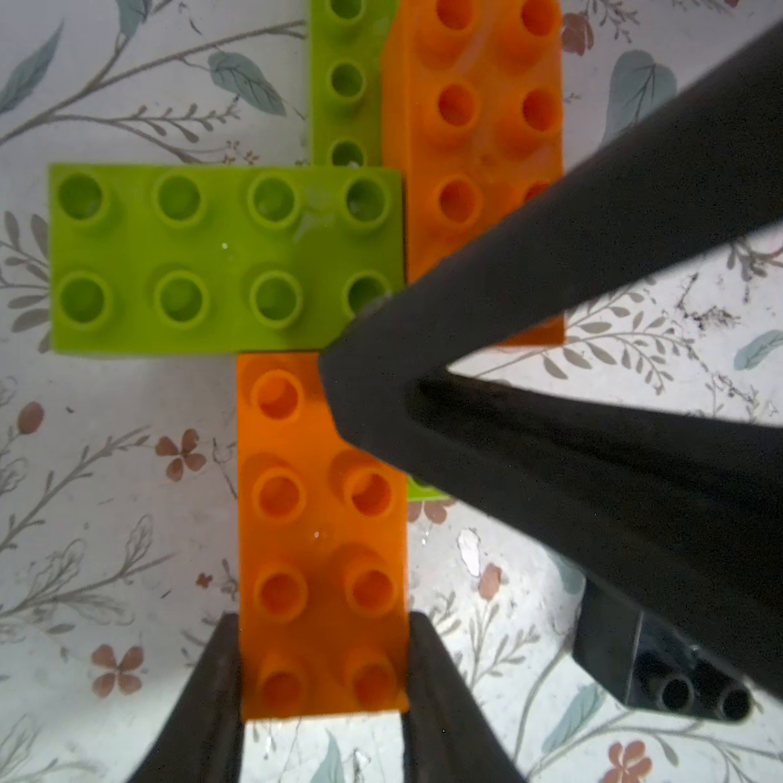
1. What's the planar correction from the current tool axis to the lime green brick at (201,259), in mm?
left by 23 mm / up by 72 mm
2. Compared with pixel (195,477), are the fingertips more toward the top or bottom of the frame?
bottom
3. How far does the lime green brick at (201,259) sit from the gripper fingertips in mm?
~77 mm
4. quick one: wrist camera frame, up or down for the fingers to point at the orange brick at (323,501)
up
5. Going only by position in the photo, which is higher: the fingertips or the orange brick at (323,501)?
the orange brick at (323,501)
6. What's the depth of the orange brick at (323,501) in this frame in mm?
~81 mm
